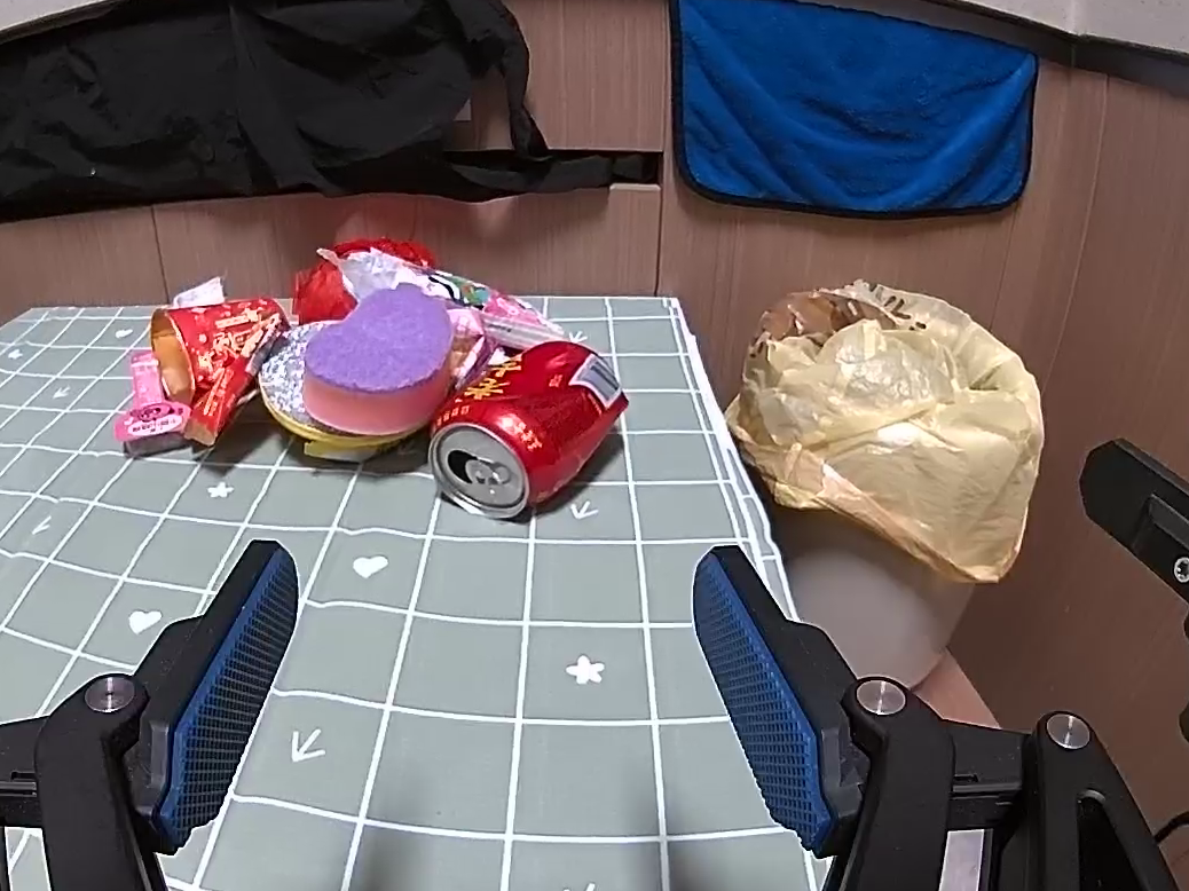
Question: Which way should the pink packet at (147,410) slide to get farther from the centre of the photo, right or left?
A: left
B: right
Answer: A

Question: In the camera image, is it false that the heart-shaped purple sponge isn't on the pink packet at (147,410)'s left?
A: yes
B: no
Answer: B

